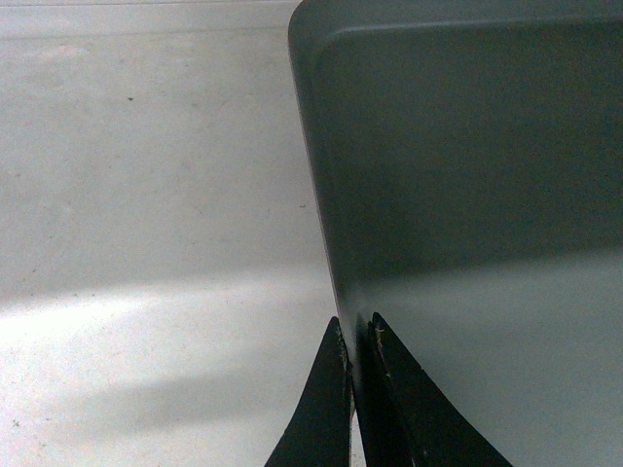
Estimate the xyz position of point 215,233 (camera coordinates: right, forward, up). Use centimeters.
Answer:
(-5.5, 21.2, 0.3)

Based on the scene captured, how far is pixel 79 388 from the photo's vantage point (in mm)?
169

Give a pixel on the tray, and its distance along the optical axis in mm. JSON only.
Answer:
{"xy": [468, 195], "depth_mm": 127}

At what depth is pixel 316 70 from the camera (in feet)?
0.497

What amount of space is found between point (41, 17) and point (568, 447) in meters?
0.380

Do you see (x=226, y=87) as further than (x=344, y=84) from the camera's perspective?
Yes

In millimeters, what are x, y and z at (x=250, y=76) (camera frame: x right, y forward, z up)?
(-47, 277, 116)

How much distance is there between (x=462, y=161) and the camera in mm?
134

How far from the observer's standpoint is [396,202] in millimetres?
124

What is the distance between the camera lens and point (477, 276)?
0.368ft

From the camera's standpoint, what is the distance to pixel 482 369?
0.100m

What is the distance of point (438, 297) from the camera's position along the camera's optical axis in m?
0.109

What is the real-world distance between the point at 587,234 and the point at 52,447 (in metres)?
0.214

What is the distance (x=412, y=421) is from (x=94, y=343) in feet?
0.540

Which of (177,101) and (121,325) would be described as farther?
(177,101)

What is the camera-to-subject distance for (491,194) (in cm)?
12.8

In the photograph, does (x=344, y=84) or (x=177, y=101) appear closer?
(x=344, y=84)

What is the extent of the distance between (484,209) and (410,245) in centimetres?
2.9
